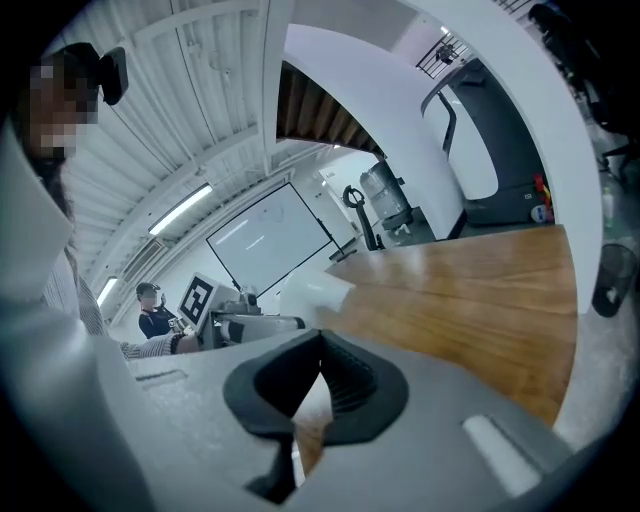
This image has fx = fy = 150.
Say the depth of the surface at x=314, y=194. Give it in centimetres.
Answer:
359 cm
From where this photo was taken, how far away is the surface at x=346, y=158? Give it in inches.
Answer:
147 in
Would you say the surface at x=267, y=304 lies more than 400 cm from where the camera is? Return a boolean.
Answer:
False
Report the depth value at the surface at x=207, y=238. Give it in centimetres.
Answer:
151 cm
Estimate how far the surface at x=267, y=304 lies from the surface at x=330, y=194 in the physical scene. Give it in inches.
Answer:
118 in
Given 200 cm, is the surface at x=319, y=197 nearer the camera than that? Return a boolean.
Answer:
False
